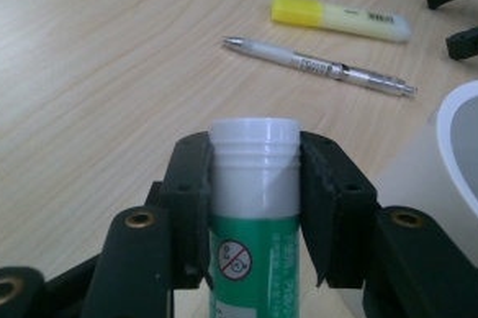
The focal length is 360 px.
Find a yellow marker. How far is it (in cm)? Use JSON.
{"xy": [339, 15], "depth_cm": 29.4}
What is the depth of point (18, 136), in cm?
20.3
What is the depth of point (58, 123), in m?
0.212
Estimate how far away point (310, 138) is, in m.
0.097
